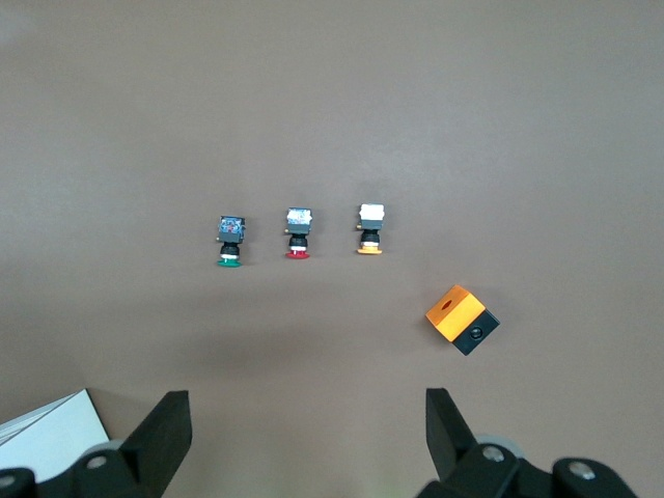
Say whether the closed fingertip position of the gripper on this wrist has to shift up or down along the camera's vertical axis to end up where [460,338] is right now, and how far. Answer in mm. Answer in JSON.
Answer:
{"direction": "down", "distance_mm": 70}

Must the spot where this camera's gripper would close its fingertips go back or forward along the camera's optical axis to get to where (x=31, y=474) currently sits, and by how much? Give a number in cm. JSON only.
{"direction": "back", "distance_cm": 6.0}

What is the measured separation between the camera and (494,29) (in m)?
0.62

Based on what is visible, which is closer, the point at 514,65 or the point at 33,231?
the point at 514,65

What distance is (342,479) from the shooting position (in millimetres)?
697

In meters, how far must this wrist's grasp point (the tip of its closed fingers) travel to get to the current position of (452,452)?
0.07

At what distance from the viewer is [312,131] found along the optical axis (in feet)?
2.10

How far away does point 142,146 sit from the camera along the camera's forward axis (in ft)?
2.12

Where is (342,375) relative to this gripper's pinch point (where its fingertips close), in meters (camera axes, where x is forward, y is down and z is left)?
(0.514, 0.151, -0.025)

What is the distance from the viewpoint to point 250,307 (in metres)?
0.67

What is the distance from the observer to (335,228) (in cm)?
65.5

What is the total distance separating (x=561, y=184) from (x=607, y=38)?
9.04 inches

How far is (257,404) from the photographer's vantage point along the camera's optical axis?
68.6 centimetres

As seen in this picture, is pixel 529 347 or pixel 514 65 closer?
pixel 514 65

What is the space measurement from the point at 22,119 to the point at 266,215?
0.42 m

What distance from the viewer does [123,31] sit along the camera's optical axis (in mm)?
630

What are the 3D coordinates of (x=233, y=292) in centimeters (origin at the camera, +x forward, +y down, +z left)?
(66.8, 6.9, 16.7)

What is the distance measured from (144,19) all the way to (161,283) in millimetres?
423

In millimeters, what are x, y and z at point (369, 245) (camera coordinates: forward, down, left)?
(630, -8, -55)

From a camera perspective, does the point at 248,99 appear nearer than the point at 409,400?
Yes

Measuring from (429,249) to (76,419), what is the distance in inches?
24.78

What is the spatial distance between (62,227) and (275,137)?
0.39 meters

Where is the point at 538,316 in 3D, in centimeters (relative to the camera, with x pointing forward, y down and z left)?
(66.2, 11.0, -33.9)

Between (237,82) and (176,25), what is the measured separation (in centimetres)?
12.9

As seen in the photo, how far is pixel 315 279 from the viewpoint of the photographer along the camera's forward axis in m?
0.66
